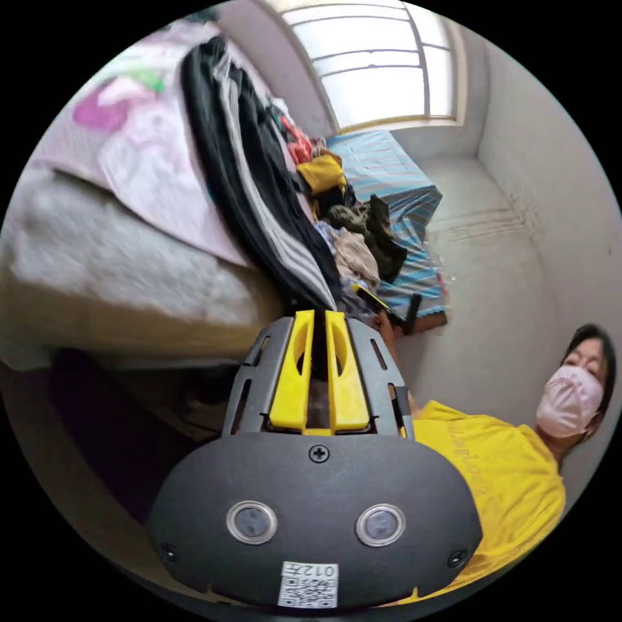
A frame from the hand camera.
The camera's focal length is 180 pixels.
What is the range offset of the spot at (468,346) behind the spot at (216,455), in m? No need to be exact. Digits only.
1.2
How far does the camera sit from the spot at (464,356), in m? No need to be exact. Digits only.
1.3
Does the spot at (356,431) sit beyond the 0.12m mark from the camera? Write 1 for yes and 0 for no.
0
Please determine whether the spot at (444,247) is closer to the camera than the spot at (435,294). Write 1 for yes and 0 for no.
0
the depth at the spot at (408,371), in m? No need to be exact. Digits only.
1.4
